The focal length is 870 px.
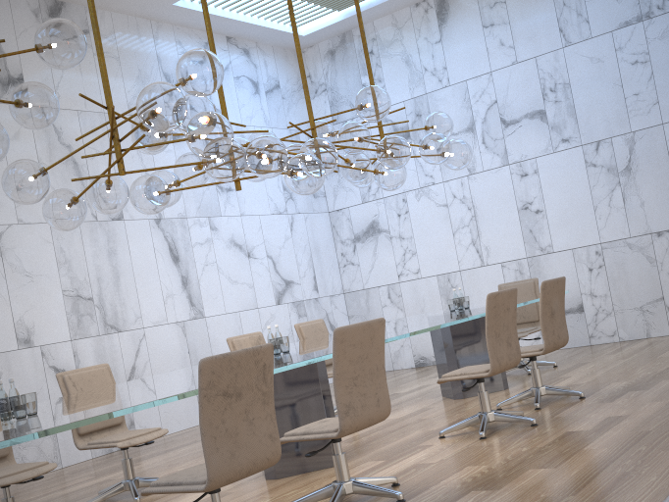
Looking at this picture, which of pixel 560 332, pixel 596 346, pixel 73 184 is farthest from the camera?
pixel 596 346

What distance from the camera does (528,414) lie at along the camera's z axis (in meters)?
6.69

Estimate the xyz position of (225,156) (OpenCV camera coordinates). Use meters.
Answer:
(-0.68, -0.59, 5.45)

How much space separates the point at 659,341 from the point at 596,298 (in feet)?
3.70

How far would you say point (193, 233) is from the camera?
10.8 meters

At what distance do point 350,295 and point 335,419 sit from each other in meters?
8.07

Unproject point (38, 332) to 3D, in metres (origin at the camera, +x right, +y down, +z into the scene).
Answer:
(-2.98, 0.83, 8.78)

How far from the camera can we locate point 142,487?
6645mm

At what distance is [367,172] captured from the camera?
7605 mm

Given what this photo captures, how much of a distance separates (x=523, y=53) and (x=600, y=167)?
1.81 meters

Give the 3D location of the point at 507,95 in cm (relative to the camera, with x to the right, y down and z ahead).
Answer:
(227, -203, 1145)

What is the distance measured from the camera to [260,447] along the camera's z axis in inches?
157

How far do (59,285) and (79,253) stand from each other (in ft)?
1.51

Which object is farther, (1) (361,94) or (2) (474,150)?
(2) (474,150)

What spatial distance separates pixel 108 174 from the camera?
5.44 metres

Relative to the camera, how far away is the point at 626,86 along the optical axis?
34.6 feet

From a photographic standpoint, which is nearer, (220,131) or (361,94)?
(220,131)

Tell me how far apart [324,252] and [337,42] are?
3.09 m

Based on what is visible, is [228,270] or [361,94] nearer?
[361,94]

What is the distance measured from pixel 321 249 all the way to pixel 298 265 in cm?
63

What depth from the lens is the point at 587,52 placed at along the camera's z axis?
10811mm

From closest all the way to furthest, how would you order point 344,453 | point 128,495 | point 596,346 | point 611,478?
point 611,478 → point 344,453 → point 128,495 → point 596,346

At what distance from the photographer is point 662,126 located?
33.9 ft
